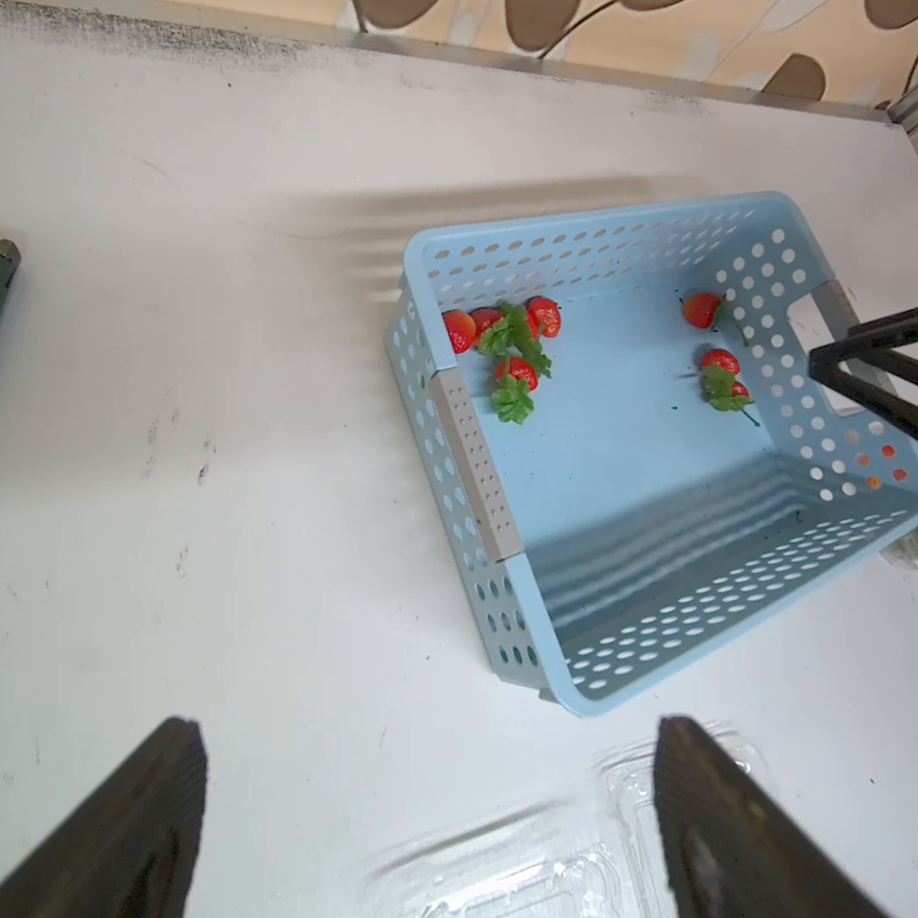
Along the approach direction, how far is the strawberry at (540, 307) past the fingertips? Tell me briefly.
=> 11.4 inches.
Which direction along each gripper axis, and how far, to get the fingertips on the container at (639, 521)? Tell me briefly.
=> Move 5.1 inches right, 5.1 inches down and 9.1 inches forward.
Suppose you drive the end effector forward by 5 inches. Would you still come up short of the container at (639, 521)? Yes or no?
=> yes
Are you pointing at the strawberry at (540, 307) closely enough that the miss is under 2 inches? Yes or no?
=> no
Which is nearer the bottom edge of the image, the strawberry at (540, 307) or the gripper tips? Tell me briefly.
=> The gripper tips are closer to the bottom edge than the strawberry at (540, 307).
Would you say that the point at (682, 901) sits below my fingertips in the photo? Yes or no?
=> Yes.
